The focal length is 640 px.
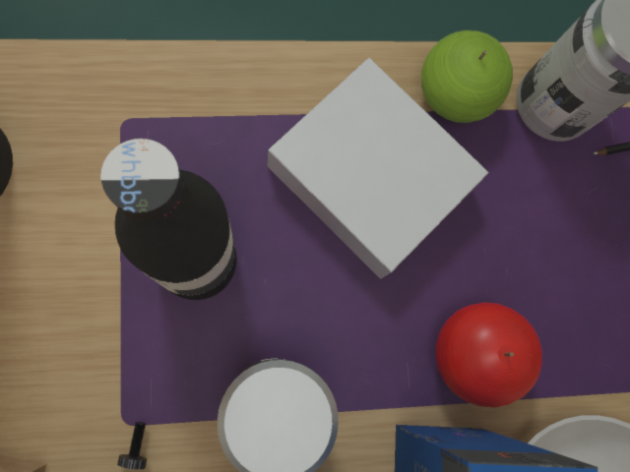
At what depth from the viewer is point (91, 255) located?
1.546 feet

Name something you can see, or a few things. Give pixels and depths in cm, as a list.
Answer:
- bolt (134, 450): 43.6 cm
- box (374, 167): 45.8 cm
- can (278, 419): 34.3 cm
- bottle (169, 220): 27.6 cm

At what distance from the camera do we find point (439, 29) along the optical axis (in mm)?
1575

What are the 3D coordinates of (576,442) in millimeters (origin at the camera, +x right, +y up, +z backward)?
(192, -152, -467)

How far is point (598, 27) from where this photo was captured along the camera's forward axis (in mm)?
396

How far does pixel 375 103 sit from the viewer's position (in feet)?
1.53

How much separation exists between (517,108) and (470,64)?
8.8 cm

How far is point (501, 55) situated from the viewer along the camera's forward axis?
0.46m

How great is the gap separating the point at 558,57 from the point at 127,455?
1.339ft

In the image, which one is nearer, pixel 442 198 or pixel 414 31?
pixel 442 198

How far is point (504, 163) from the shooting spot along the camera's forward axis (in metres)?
0.51

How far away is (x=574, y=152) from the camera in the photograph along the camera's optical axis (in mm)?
519

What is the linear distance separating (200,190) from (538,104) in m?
0.29

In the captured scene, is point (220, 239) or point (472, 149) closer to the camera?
point (220, 239)

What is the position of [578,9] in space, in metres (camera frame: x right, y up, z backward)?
(0.671, 0.578, -1.619)

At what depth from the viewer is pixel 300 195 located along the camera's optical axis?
48.0cm

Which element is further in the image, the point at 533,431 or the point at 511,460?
the point at 533,431

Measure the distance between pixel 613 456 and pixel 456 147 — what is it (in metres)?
0.26
